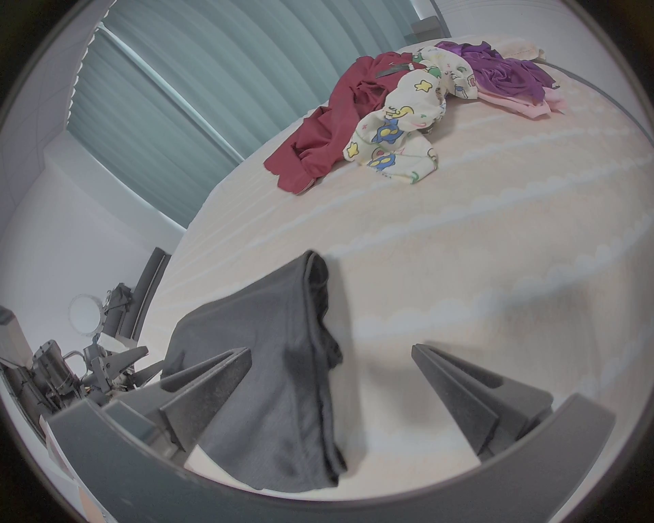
- more distant: the surface at (408, 228) or the surface at (342, 369): the surface at (408, 228)
- depth reading for the surface at (204, 133): 1.139 m
- the surface at (315, 272) depth from viewpoint: 0.148 m
- depth at the surface at (303, 168): 0.253 m
- sensor-to-surface at (173, 310) distance: 0.410 m
- the surface at (406, 198) camera distance: 0.159 m
- d(the surface at (406, 198), the surface at (173, 310)): 0.625 m
